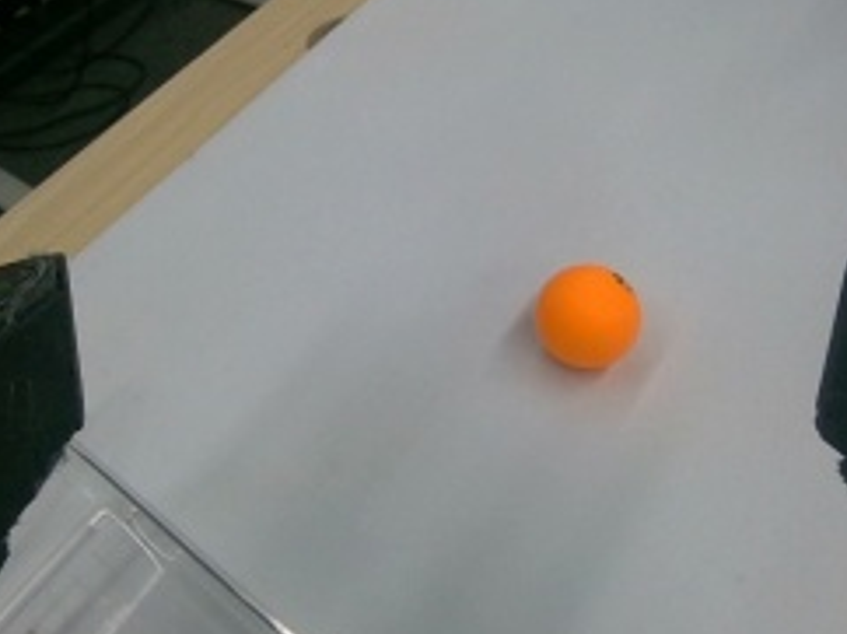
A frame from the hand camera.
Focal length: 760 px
I'm about to grab the ball located at (586, 317). How wide is it in cm? A rough figure will do. Tell me briefly.
4cm wide.
How far back from the lens is the ball located at (586, 317) in cm? A rough figure will do. Tell me briefly.
Approximately 29cm.
